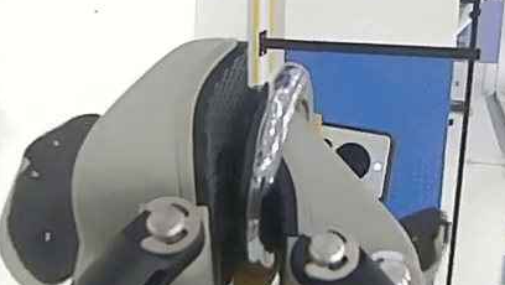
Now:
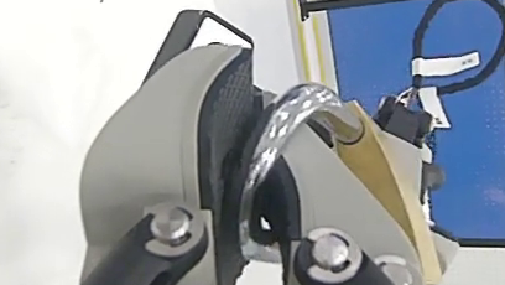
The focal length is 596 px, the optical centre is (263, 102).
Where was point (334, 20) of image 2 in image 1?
[290, 60]
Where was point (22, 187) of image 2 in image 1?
out of view
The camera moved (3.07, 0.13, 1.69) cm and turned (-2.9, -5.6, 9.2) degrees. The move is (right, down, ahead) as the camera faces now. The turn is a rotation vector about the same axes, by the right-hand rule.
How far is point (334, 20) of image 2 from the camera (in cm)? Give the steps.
Match in image 1: (290, 60)
Lens distortion: small
Without the rotation = (290, 60) rotated by (2.9, 5.6, -9.2) degrees = (339, 21)
Parallax in x = 339 − 334 = 5 px, too small to triangulate
Depth by eye ≈ 324.3 cm
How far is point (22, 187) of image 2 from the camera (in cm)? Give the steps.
Match in image 1: out of view, so can't triangulate
Depth by eye ≈ 39.9 cm
